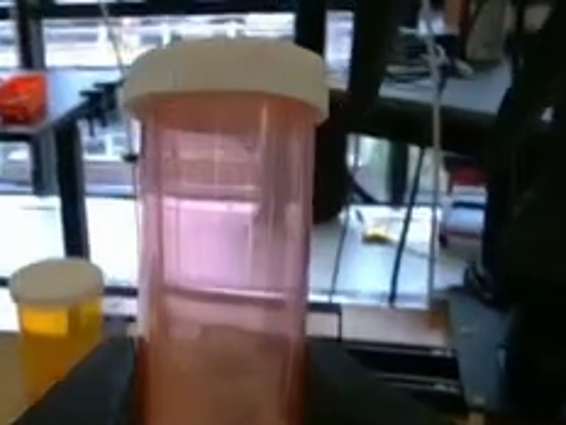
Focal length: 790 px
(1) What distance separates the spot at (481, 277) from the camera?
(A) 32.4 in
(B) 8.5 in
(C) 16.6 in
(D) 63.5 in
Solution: (A) 32.4 in
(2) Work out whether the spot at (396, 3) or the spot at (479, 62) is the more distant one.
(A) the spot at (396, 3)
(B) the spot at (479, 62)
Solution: (B) the spot at (479, 62)
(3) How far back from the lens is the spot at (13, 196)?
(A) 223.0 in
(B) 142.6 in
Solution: (B) 142.6 in
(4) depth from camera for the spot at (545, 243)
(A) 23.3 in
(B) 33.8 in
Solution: (A) 23.3 in
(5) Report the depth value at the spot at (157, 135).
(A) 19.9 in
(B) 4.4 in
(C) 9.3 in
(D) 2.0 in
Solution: (B) 4.4 in
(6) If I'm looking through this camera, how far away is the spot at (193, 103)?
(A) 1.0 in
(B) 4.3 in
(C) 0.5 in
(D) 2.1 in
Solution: (B) 4.3 in
